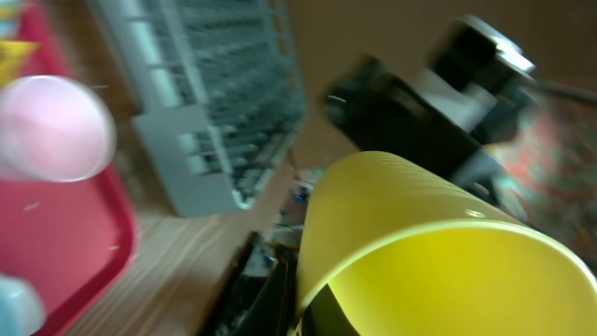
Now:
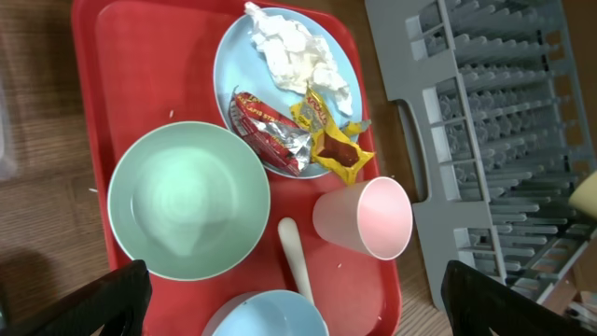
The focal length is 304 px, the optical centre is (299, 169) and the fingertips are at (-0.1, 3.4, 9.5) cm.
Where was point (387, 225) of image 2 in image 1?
[67, 138]
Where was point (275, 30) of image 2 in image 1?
out of view
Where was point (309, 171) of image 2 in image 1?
out of view
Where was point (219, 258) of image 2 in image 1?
out of view
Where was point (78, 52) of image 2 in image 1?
out of view
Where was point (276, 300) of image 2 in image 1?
out of view
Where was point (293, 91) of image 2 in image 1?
out of view
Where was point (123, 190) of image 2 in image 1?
out of view
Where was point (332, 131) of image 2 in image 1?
out of view
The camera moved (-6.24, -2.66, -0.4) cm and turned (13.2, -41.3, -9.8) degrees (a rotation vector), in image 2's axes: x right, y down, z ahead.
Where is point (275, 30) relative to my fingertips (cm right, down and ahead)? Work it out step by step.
Same point in image 1: out of view, so can't triangulate
Depth by eye ≈ 29.8 cm
Right of the camera = (x - centre x) * depth / focal length = (275 - 299) * 29.8 / 304 = -2.4 cm
Down from the camera = (y - centre y) * depth / focal length = (30 - 169) * 29.8 / 304 = -13.6 cm
Offset = (right, down, depth) - fingertips = (-2.4, -13.6, 29.8) - (-0.1, 3.4, 9.5) = (-2.3, -17.0, 20.3) cm
Between the fingers? no
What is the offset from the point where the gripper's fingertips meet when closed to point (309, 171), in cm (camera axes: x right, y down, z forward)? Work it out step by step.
Same point in image 1: out of view, so can't triangulate
Depth by eye ≈ 32.2 cm
Right of the camera = (x - centre x) * depth / focal length = (309 - 299) * 32.2 / 304 = 1.1 cm
Down from the camera = (y - centre y) * depth / focal length = (171 - 169) * 32.2 / 304 = 0.2 cm
Offset = (right, down, depth) - fingertips = (1.1, 0.2, 32.2) - (-0.1, 3.4, 9.5) = (1.2, -3.2, 22.7) cm
Between the fingers? no
